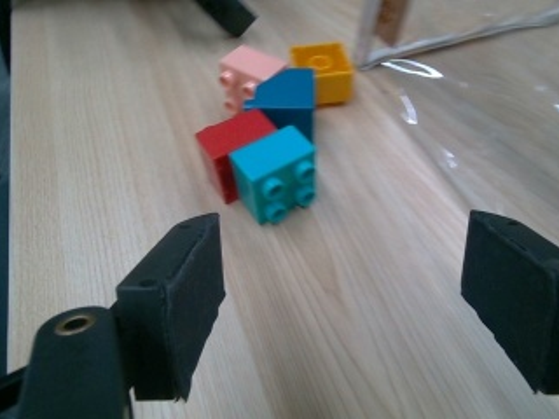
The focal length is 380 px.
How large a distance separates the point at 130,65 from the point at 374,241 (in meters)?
0.201

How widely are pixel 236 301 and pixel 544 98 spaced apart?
21.4cm

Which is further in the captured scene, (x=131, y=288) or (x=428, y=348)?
(x=428, y=348)

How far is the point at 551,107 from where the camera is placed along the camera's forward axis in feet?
0.692

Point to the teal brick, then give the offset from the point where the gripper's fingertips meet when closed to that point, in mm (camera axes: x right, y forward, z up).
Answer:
(280, 175), offset (-18, 47, 21)

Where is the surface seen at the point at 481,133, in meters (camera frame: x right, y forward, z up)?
(0.112, 0.202, 0.042)

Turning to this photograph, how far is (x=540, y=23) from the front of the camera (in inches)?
10.27

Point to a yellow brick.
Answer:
[322, 65]

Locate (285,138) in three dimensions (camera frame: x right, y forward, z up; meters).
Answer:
(0.003, 0.164, 0.030)

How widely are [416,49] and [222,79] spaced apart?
13.3 cm

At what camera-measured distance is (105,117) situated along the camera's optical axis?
229mm

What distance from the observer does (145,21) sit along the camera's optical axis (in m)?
0.292

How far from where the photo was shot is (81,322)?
0.067 metres

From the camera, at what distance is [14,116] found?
23.4 centimetres

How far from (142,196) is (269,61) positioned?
0.094 meters

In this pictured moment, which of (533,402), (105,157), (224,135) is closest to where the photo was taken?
(533,402)

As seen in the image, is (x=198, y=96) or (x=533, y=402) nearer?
(x=533, y=402)

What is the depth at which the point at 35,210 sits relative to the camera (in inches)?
7.52

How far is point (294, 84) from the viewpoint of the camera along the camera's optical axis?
7.30 inches
